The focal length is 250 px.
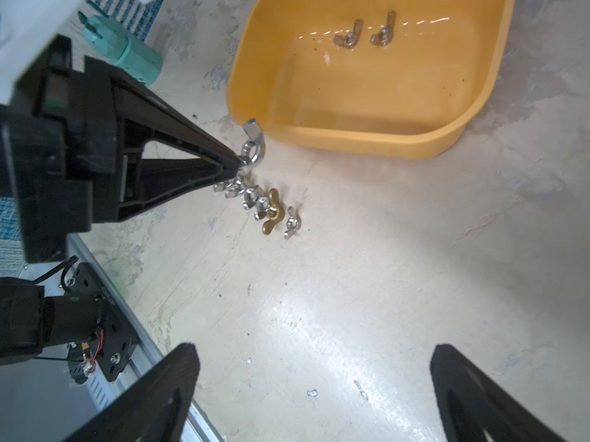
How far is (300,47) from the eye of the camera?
0.33 meters

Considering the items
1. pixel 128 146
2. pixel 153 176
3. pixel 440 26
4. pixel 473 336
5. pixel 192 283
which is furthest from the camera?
pixel 192 283

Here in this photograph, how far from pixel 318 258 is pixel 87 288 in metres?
0.41

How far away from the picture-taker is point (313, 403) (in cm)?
24.4

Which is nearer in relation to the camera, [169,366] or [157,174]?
[169,366]

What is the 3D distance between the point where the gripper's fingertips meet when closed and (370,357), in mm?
160

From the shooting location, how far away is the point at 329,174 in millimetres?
278

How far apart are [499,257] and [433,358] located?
149mm

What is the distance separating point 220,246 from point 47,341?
25.4 cm

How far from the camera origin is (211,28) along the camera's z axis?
0.43m

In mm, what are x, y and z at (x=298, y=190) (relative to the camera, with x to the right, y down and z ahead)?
(5, -34, 294)

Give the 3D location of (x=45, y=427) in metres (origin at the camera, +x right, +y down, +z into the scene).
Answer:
(-0.403, 0.314, 0.438)

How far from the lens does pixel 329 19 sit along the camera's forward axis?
30.3 centimetres

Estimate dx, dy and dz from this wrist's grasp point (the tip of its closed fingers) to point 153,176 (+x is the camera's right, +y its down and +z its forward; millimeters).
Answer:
(-91, -74, 58)

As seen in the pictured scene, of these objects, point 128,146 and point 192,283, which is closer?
point 128,146

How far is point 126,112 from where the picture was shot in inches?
4.57

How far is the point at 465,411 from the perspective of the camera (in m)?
0.08

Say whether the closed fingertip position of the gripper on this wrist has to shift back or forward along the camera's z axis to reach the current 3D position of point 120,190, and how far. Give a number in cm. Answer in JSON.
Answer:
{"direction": "forward", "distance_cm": 3.6}

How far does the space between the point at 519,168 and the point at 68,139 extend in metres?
0.29

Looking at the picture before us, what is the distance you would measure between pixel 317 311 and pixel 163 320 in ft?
0.77

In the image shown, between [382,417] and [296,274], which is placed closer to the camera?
[382,417]

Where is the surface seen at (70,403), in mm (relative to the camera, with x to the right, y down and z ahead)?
(-349, 267, 419)

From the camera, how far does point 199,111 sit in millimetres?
404

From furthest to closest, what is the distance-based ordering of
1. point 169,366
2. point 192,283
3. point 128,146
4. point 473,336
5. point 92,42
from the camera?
point 92,42 → point 192,283 → point 473,336 → point 128,146 → point 169,366

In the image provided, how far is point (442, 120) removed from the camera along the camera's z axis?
0.23 metres

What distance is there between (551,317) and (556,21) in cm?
23.2

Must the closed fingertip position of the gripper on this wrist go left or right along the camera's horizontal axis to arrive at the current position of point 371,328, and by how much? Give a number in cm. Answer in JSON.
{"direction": "right", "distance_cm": 6.5}
